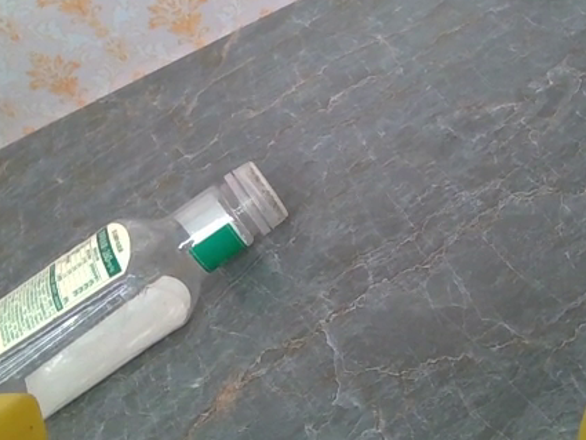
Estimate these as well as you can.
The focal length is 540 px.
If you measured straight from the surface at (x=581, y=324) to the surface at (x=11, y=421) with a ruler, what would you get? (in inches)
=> Around 8.4 inches.
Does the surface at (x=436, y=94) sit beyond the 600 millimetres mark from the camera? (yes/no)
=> no
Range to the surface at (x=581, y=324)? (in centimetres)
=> Estimated at 22.0 centimetres.
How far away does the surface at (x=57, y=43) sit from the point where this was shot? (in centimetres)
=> Somewhere near 50.3 centimetres.
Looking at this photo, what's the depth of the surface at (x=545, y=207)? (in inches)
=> Approximately 10.1 inches.
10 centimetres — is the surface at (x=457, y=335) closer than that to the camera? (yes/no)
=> no
